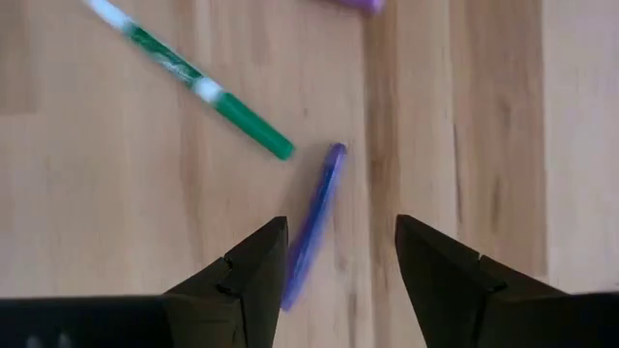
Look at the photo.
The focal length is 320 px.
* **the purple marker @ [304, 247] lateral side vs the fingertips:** Left
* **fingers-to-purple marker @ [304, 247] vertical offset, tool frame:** Down 38 millimetres
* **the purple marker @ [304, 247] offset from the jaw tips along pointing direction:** 44 millimetres
